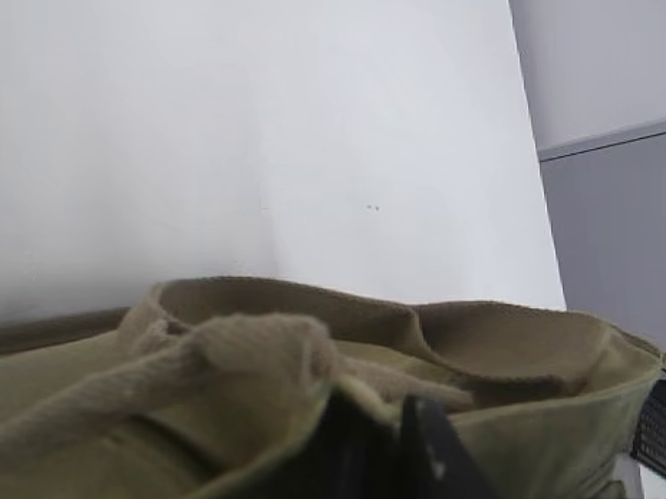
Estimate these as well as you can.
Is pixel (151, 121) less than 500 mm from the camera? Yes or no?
Yes

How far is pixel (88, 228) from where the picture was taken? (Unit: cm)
30.0 cm

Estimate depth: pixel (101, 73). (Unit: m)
0.316 m

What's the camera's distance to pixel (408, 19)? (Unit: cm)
54.2 cm

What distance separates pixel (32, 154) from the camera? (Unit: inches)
11.3 in

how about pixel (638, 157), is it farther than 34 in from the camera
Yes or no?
Yes

